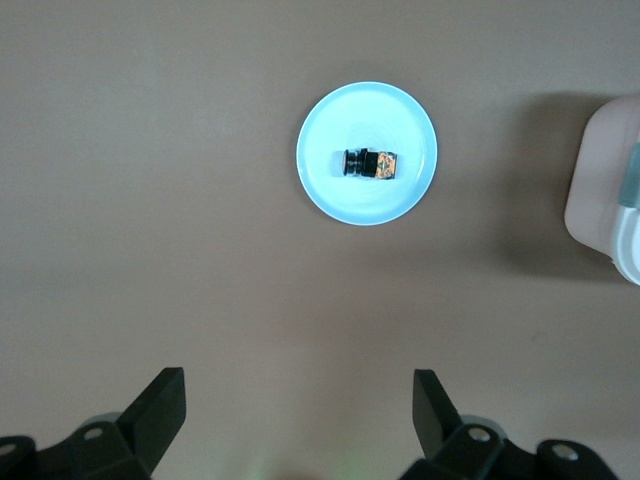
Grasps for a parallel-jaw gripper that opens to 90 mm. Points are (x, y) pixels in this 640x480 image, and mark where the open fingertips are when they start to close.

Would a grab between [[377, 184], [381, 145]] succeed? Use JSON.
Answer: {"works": true}

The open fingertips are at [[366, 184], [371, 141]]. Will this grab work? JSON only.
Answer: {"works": true}

